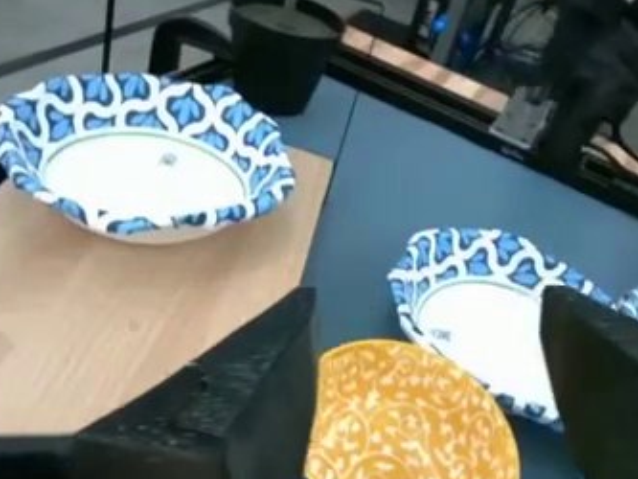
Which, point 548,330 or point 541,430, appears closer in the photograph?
point 548,330

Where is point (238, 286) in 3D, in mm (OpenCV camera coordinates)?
(-48, 28, 391)

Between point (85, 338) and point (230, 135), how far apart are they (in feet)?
0.610

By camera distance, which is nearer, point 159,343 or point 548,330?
point 548,330

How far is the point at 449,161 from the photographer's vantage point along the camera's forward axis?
0.706 metres

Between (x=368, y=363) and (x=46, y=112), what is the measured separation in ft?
0.860

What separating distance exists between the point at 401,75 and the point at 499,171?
208mm

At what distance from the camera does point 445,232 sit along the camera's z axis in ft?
1.571

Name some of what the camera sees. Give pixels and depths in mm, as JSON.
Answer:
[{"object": "yellow-orange bowl", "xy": [399, 443], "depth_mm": 360}]

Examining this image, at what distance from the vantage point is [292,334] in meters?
0.087

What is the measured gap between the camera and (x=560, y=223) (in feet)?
2.178

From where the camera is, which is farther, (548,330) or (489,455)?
(489,455)

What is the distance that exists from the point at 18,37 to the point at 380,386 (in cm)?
255.5

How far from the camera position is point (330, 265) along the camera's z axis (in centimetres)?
50.8

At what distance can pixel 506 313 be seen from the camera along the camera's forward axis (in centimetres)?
46.6

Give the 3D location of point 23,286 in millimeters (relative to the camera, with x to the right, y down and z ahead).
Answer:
(-158, 25, 351)

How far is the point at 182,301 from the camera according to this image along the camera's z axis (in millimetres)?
370

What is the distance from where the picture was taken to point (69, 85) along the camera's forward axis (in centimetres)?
43.2
